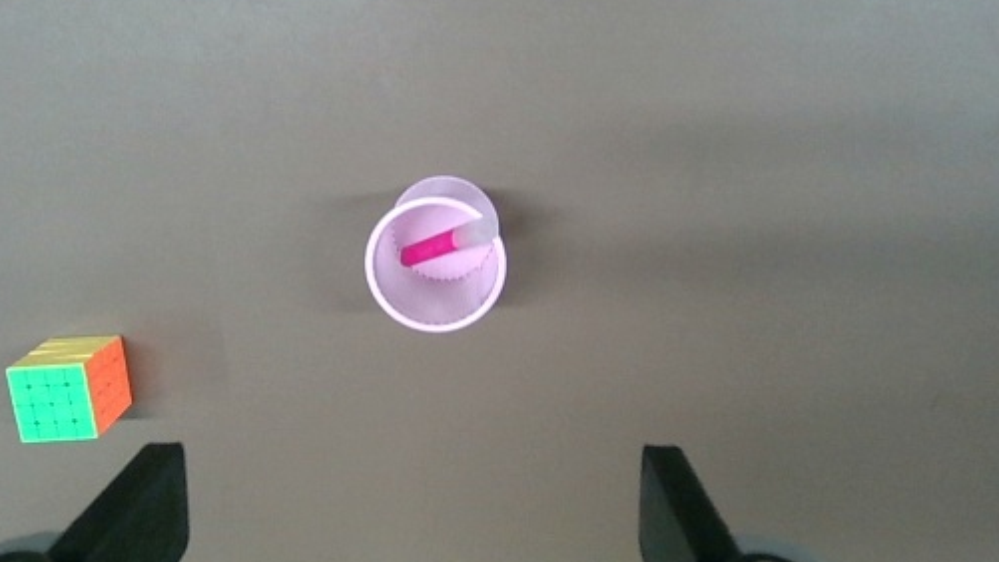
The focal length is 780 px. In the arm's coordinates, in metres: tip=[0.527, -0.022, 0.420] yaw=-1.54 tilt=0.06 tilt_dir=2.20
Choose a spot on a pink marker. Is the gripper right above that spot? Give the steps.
Pink marker: at (473, 234)
Going straight down, the gripper lands at: (478, 227)
Error right in the picture ≈ -0.005 m
Error up in the picture ≈ -0.008 m
Picture right, in the arm's axes = (cos(yaw), sin(yaw)) = (cos(-1.54), sin(-1.54)) = (0.031, -1.000)
Picture up, in the arm's axes = (-sin(yaw), cos(yaw)) = (1.000, 0.031)
Move = error right · picture right + error up · picture up = -0.005 · (0.031, -1.000) + (-0.008) · (1.000, 0.031) = (-0.008, 0.005) m
New position = tip + move = (0.527, -0.022) + (-0.008, 0.005) = (0.519, -0.017) m
Length of the move = √((-0.008)² + 0.005²) = 0.009 m
Lined up (within 0.02 m)? 0.009 < 0.02, so yes
